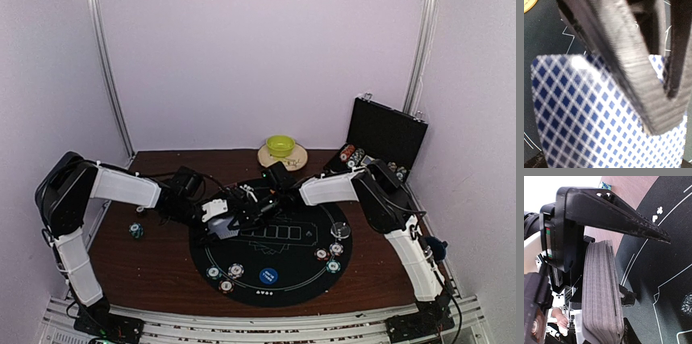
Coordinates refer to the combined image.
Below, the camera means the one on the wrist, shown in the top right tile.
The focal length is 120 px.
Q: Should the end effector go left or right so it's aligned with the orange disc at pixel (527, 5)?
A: left
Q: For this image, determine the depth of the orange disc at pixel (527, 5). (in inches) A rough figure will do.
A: 6
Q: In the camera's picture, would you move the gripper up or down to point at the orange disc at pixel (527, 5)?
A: up
